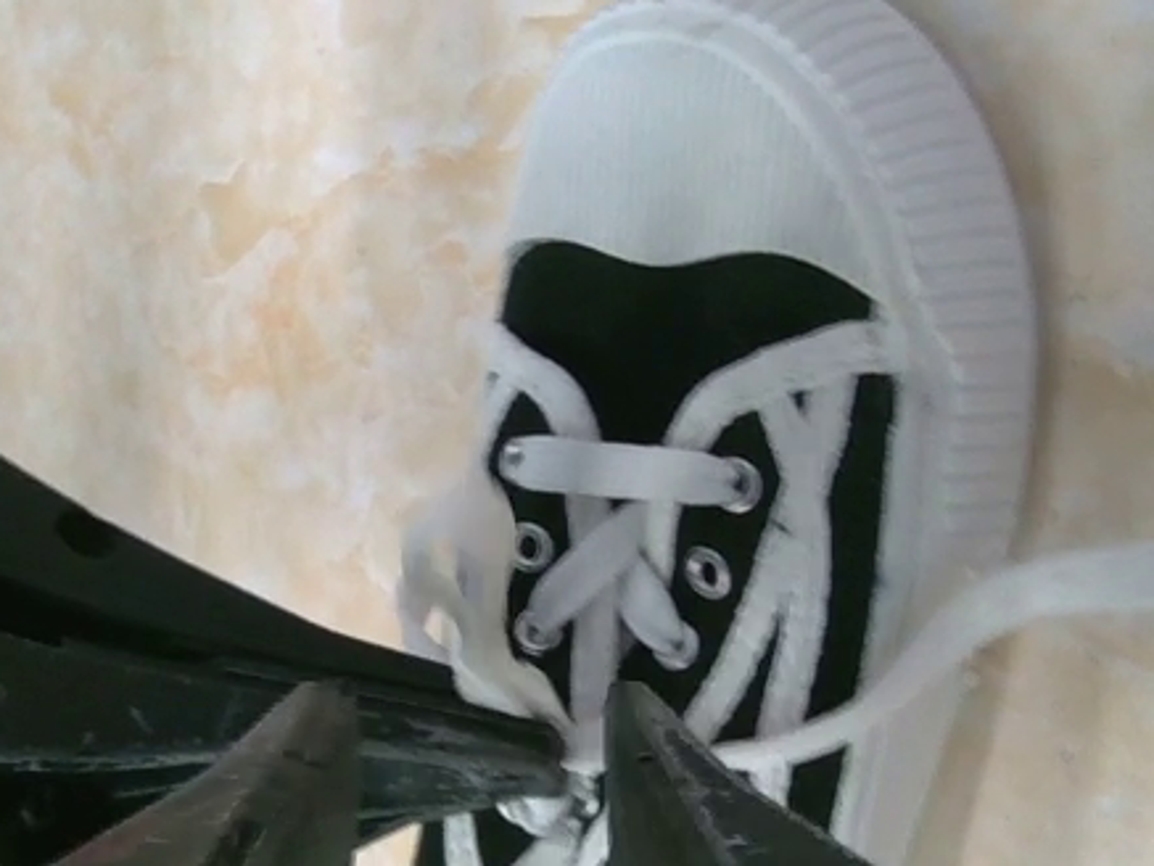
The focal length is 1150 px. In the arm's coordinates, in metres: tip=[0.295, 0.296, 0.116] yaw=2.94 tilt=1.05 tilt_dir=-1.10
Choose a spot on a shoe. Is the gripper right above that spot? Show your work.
Shoe: pixel (716, 532)
Going straight down, the gripper lands at: (723, 646)
Offset right in the picture ≈ -0.003 m
Offset up in the picture ≈ 0.018 m
Picture right, in the arm's axes = (cos(yaw), sin(yaw)) = (cos(2.94), sin(2.94)) = (-0.980, 0.200)
Picture up, in the arm's axes = (-sin(yaw), cos(yaw)) = (-0.200, -0.980)
Move = offset right × picture right + offset up × picture up = -0.003 × (-0.980, 0.200) + 0.018 × (-0.200, -0.980) = (-0.001, -0.018) m
Target = tip + move = (0.295, 0.296) + (-0.001, -0.018) = (0.294, 0.278) m
Length of the move = √((-0.001)² + (-0.018)²) = 0.018 m
Lined up (within 0.02 m)? 0.018 < 0.02, so yes
